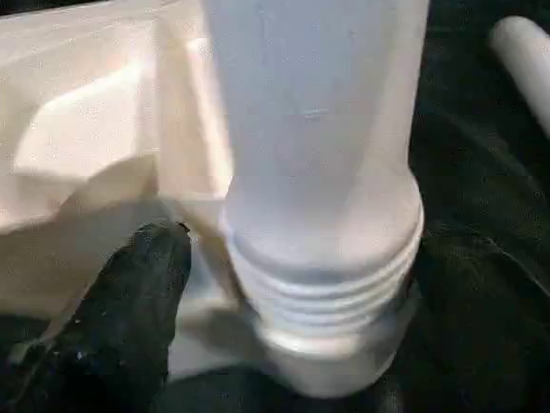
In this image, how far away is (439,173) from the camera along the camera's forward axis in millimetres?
240

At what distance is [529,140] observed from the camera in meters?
0.26

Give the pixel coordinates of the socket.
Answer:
(337,359)

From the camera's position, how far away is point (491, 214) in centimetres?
21.0

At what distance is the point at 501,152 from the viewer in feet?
0.83
